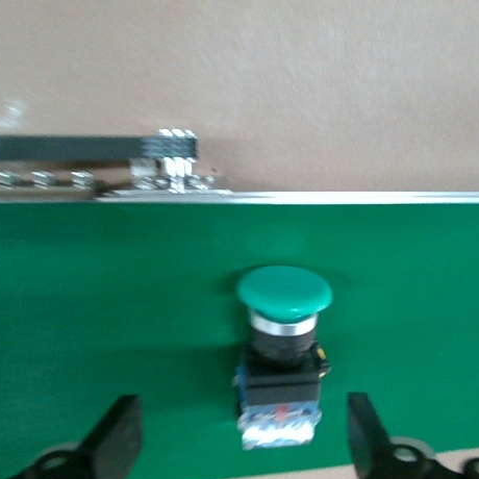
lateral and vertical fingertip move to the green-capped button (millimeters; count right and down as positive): (16, -45)
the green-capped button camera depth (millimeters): 171
